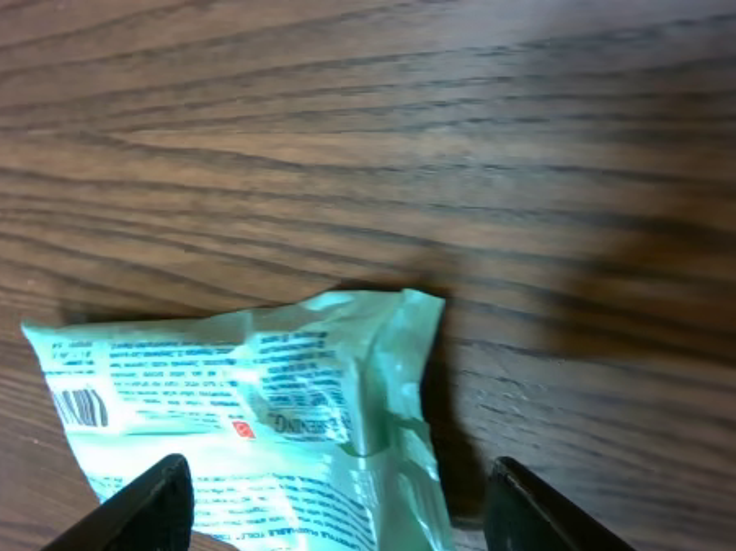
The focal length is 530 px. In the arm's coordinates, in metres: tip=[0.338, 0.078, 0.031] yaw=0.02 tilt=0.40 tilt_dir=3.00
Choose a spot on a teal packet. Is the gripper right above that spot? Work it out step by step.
Teal packet: at (266, 390)
Going straight down, the gripper lands at: (363, 438)
Error right in the picture ≈ -0.022 m
Error up in the picture ≈ 0.006 m
Picture right, in the arm's axes = (cos(yaw), sin(yaw)) = (cos(0.02), sin(0.02)) = (1.000, 0.020)
Picture up, in the arm's axes = (-sin(yaw), cos(yaw)) = (-0.020, 1.000)
Move = error right × picture right + error up × picture up = -0.022 × (1.000, 0.020) + 0.006 × (-0.020, 1.000) = (-0.022, 0.006) m
Target = tip + move = (0.338, 0.078) + (-0.022, 0.006) = (0.316, 0.084) m
Distance to move = √((-0.022)² + 0.006²) = 0.023 m
Lined up (within 0.02 m)? 0.023 ≥ 0.02, so no
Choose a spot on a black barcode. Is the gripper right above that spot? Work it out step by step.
Black barcode: at (77, 401)
Going straight down, the gripper lands at: (363, 438)
Error right in the picture ≈ -0.084 m
Error up in the picture ≈ -0.014 m, ignoring height (the point only appears above the landing spot because of the viewpoint)
Picture right, in the arm's axes = (cos(yaw), sin(yaw)) = (cos(0.02), sin(0.02)) = (1.000, 0.020)
Picture up, in the arm's axes = (-sin(yaw), cos(yaw)) = (-0.020, 1.000)
Move = error right × picture right + error up × picture up = -0.084 × (1.000, 0.020) + (-0.014) × (-0.020, 1.000) = (-0.084, -0.016) m
Target = tip + move = (0.338, 0.078) + (-0.084, -0.016) = (0.254, 0.062) m
Distance to move = √((-0.084)² + (-0.016)²) = 0.086 m
Lined up (within 0.02 m)? 0.086 ≥ 0.02, so no
